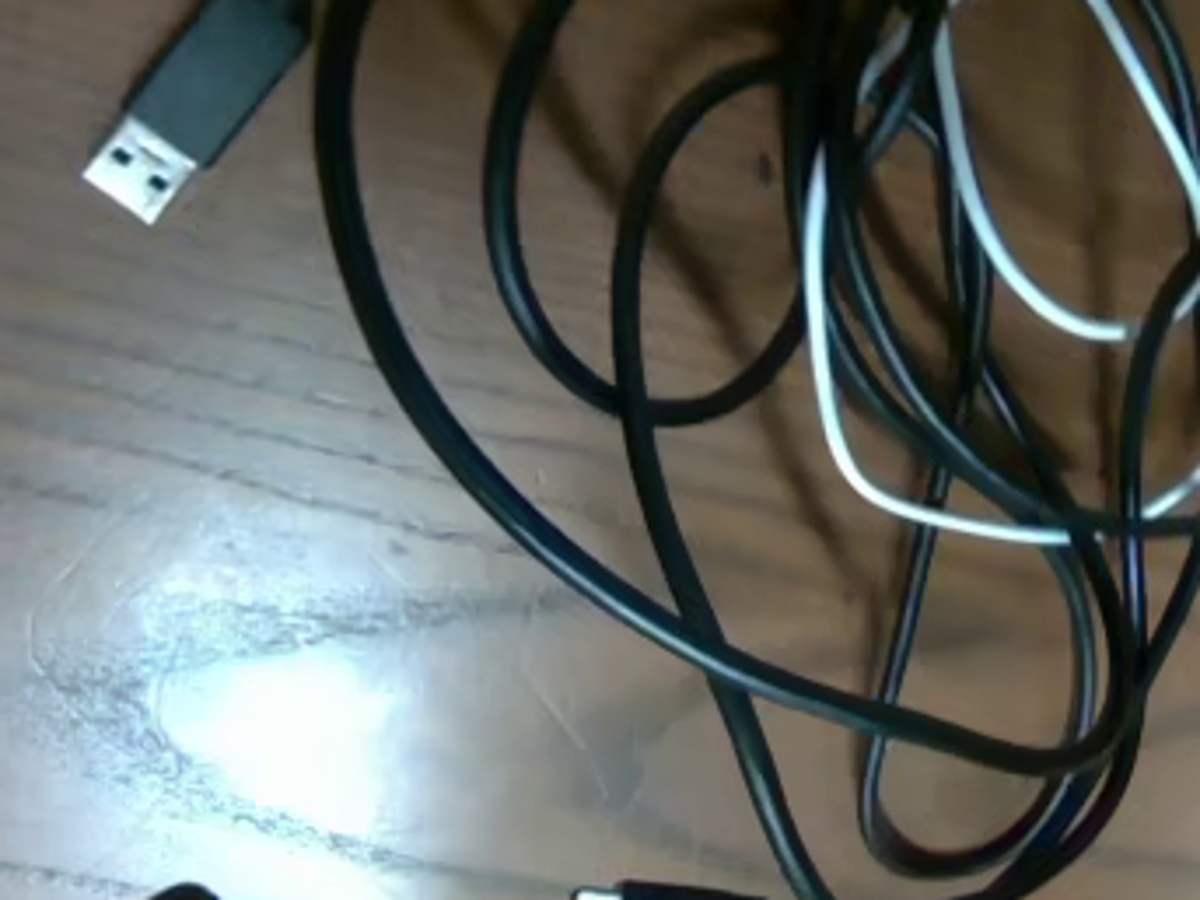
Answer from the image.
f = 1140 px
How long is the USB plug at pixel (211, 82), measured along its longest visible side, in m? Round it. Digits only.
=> 0.04
